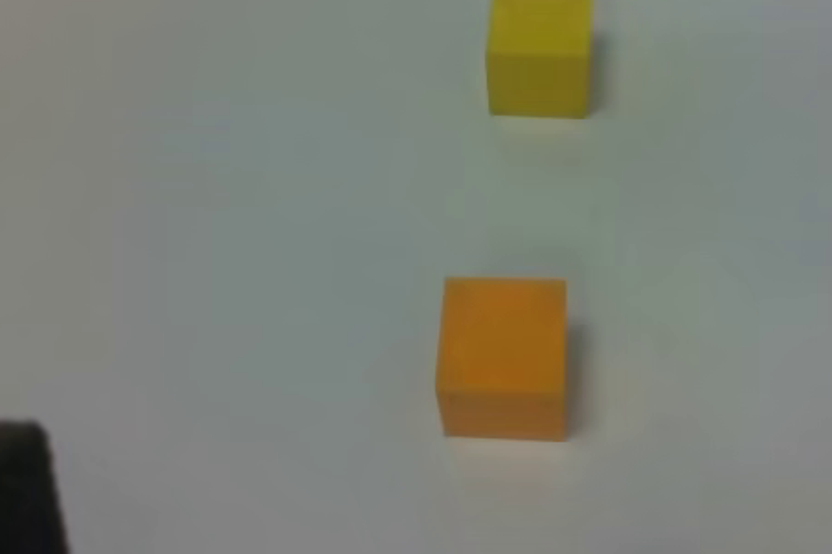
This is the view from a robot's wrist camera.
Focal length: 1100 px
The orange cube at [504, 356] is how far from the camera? ~35.0 cm
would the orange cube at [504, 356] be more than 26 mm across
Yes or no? yes
